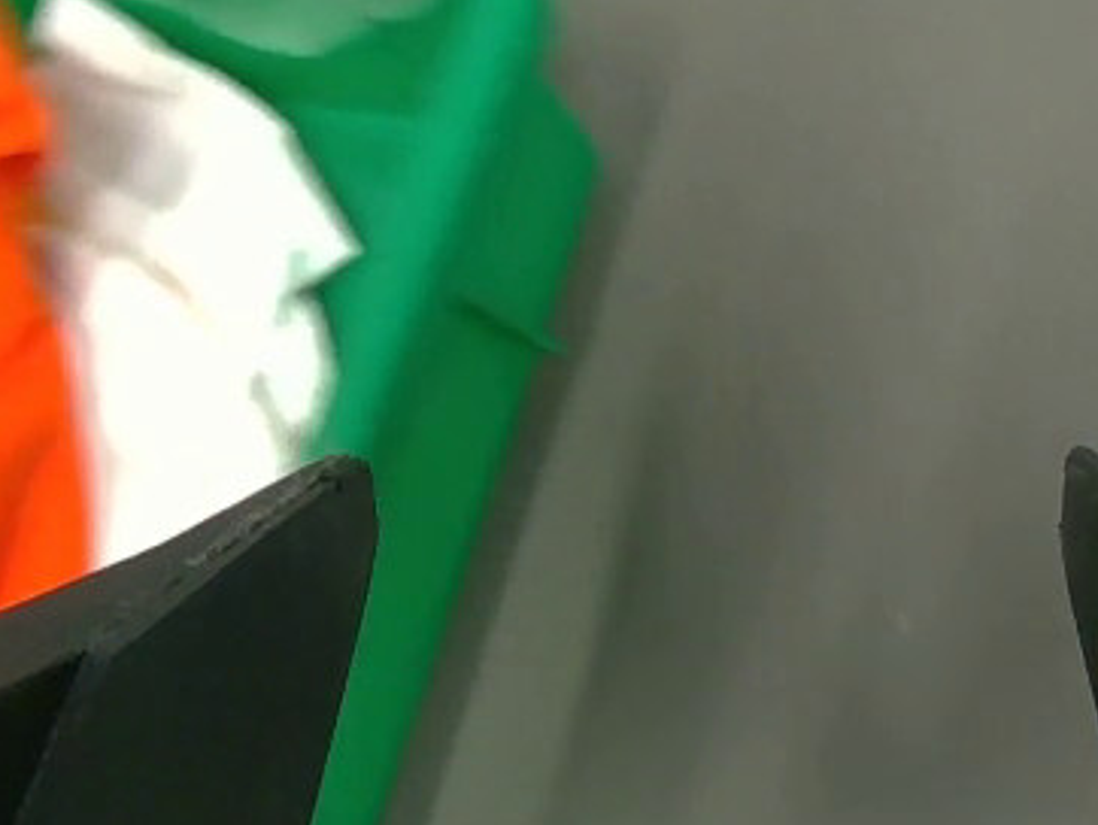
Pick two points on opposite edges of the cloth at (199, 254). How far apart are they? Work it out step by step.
Physical size ≈ 6.6 cm
Edge pixels: (53, 281), (346, 228)
Apparent size = √((346 − 53)² + (281 − 228)²) = 298 px
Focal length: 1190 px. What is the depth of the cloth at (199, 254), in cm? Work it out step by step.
Distance from the camera = focal length × physical size ÷ apparent size = 1190 × 6.6 ÷ 298 = 26.4 cm
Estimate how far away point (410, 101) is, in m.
0.273
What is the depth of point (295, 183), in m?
0.278
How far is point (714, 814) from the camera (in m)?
0.208
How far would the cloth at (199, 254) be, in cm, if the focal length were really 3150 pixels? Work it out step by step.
Distance from the camera = focal length × physical size ÷ apparent size = 3150 × 6.6 ÷ 298 = 69.8 cm
